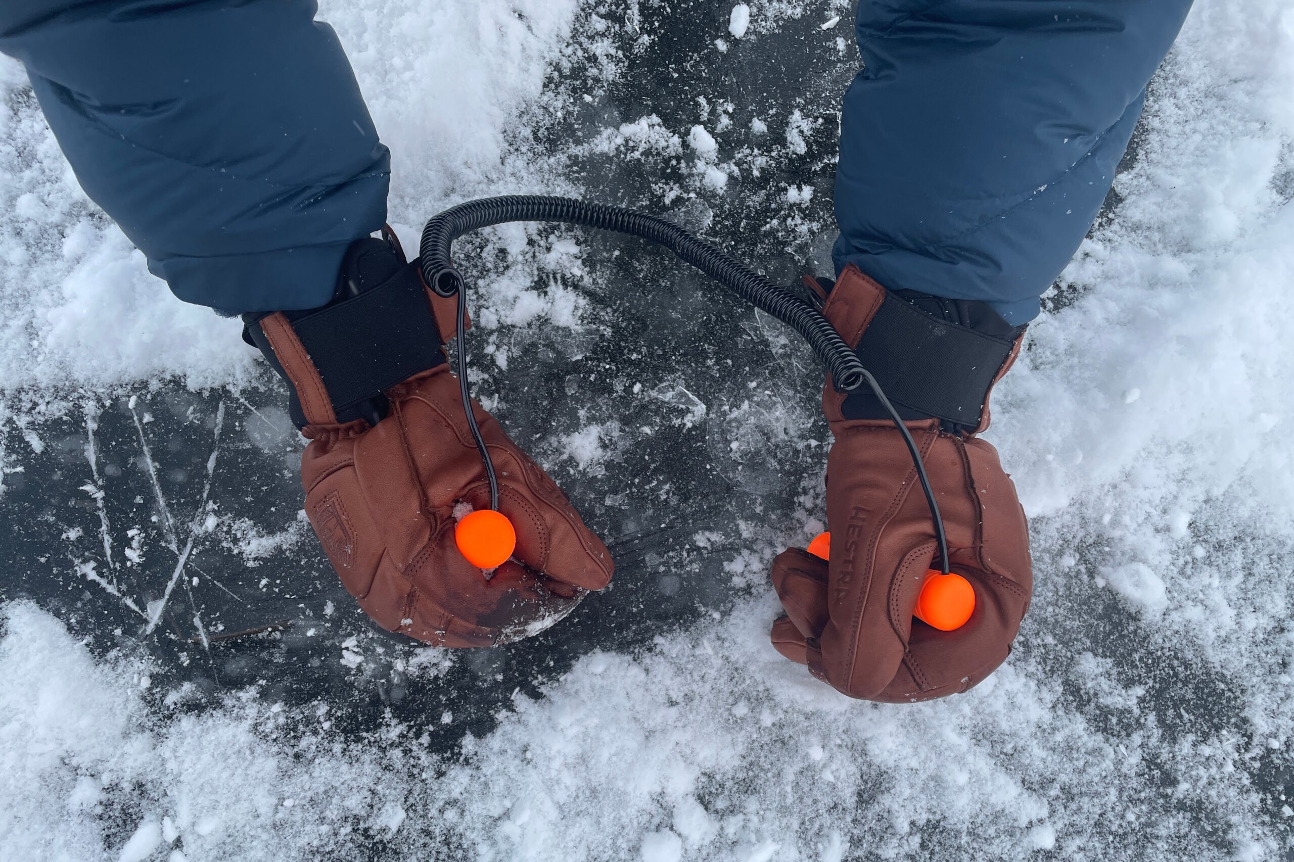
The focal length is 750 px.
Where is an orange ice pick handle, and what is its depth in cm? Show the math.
Position in the image: (933, 597)
Opposite edges: (809, 542), (973, 612)
Apparent size = sqrt((973 - 809)**2 + (612 - 542)**2) = 178 px
Physical size ~ 9.8 cm
Distance = focal length * physical size / apparent size = 750 * 9.8 / 178 = 41.3 cm
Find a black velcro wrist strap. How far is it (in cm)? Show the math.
Position in the image: (928, 364)
Opposite edges: (856, 348), (995, 378)
Apparent size = sqrt((995 - 856)**2 + (378 - 348)**2) = 142 px
Physical size ~ 8.1 cm
Distance = focal length * physical size / apparent size = 750 * 8.1 / 142 = 42.8 cm
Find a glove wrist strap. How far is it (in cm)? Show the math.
Position in the image: (355, 344)
Opposite edges: (282, 370), (451, 300)
Apparent size = sqrt((451 - 282)**2 + (370 - 300)**2) = 183 px
Physical size ~ 10.1 cm
Distance = focal length * physical size / apparent size = 750 * 10.1 / 183 = 41.4 cm
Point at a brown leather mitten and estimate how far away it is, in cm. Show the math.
Position in the image: (897, 512)
Opposite edges: (893, 698), (928, 298)
Apparent size = sqrt((928 - 893)**2 + (698 - 298)**2) = 402 px
Physical size ~ 23.0 cm
Distance = focal length * physical size / apparent size = 750 * 23.0 / 402 = 42.9 cm
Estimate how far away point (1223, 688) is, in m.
0.52
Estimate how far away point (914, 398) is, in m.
0.43
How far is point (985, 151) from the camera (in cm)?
39.4
